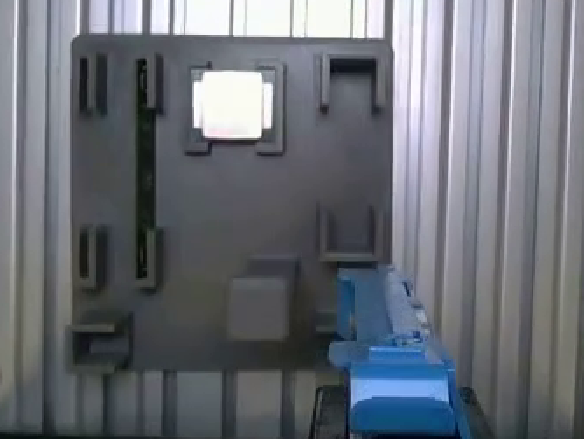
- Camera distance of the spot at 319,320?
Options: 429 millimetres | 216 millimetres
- 429 millimetres
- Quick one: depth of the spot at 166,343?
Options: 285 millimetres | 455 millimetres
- 455 millimetres
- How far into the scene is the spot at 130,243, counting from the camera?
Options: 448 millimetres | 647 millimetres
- 448 millimetres
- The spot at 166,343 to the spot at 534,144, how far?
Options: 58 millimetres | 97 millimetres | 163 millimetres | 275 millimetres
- 275 millimetres
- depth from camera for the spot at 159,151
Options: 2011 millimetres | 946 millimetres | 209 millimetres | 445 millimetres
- 445 millimetres
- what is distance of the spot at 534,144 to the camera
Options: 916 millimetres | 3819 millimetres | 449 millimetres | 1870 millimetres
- 449 millimetres
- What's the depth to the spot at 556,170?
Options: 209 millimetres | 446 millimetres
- 446 millimetres
